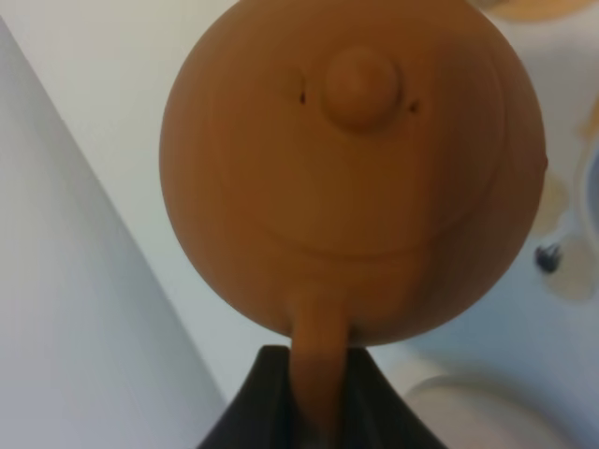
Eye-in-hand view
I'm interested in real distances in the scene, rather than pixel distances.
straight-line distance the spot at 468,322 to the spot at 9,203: 36.5 cm
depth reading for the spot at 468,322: 24.4 cm
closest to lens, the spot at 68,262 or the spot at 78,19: the spot at 78,19
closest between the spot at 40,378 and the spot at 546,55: the spot at 546,55
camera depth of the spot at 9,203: 44.6 cm
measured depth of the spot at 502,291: 22.8 cm
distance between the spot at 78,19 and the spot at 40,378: 25.4 cm
